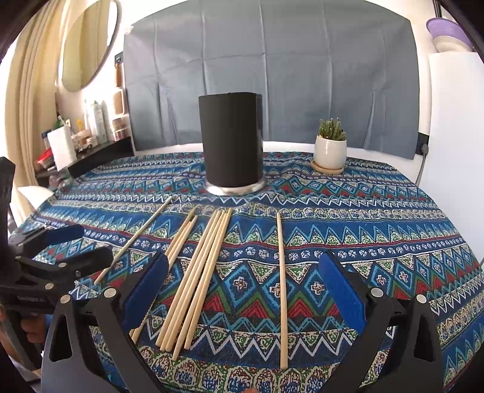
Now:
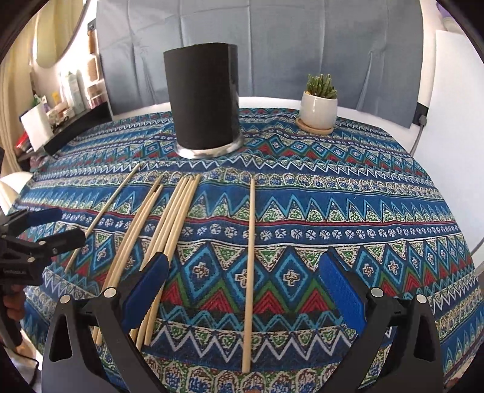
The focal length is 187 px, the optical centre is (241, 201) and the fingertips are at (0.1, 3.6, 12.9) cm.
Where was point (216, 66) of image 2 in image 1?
[244, 114]
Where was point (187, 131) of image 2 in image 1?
[217, 171]
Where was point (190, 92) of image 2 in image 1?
[222, 135]
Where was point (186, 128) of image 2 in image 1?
[217, 168]
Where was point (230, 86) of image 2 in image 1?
[256, 132]
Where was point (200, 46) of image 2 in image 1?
[232, 94]
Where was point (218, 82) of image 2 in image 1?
[245, 128]
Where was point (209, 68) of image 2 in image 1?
[239, 115]
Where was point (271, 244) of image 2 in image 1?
[299, 262]
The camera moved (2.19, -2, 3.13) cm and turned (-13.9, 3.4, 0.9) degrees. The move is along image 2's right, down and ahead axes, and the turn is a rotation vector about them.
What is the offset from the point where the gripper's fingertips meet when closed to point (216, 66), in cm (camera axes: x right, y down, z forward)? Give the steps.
In image 1: (244, 114)
Lens distortion: too large to triangulate
Depth ≈ 18.7 cm
Right of the camera ≈ -3.1 cm
Down from the camera ≈ -16.7 cm
From the fingertips = (right, down, depth) - fingertips = (-3.1, -16.7, 18.7) - (0.1, 3.6, 12.9) = (-3.2, -20.3, 5.8) cm
Would the fingertips close on that exact spot? no
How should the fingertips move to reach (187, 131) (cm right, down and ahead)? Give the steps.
In image 1: (217, 171)
Lens distortion: too large to triangulate
Depth ≈ 24.7 cm
Right of the camera ≈ -7.8 cm
Down from the camera ≈ -10.0 cm
From the fingertips = (right, down, depth) - fingertips = (-7.8, -10.0, 24.7) - (0.1, 3.6, 12.9) = (-7.9, -13.6, 11.8) cm
Would the fingertips close on that exact spot? no
